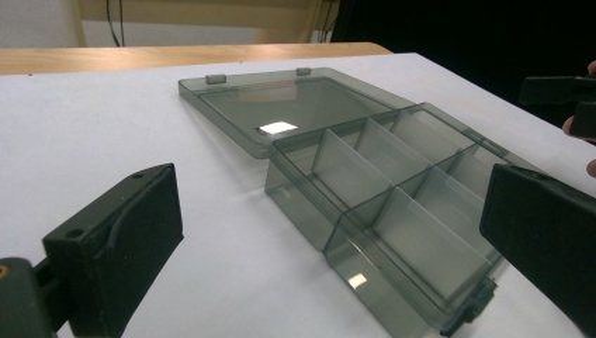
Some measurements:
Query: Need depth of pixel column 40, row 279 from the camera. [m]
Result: 0.056m
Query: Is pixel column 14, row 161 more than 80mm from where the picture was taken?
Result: Yep
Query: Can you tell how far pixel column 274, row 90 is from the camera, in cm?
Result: 32.8cm
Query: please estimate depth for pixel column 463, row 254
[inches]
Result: 6.4in
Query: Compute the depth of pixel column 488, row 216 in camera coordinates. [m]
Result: 0.093m
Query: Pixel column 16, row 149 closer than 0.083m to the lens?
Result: Nope
